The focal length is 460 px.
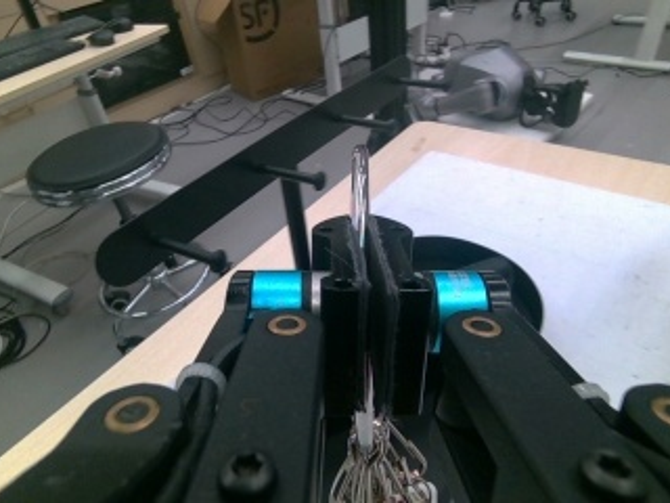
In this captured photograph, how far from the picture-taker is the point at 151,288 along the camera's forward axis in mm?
1357

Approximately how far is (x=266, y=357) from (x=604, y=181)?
55.7 centimetres

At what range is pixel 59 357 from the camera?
122.8 centimetres

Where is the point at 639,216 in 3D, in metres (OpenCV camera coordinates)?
(0.294, -0.033, 0.448)

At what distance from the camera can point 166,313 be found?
50.60 inches

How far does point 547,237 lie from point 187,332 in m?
0.349

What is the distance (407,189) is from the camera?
1.729 feet

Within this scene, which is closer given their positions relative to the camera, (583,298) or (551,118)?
(583,298)

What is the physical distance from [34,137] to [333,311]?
1820 mm

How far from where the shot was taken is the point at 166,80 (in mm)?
2513

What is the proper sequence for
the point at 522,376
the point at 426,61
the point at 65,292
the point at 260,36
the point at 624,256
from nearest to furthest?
the point at 522,376
the point at 624,256
the point at 65,292
the point at 260,36
the point at 426,61

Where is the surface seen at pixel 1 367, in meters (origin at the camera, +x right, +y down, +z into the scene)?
(-0.928, 0.323, 1.218)

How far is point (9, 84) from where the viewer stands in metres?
1.086

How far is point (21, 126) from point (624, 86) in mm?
2549

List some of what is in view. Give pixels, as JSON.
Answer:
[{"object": "key ring", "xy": [359, 193]}]

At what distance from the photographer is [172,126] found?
7.754 feet

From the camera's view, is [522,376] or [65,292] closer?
[522,376]

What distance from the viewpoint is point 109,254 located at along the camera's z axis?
0.569ft
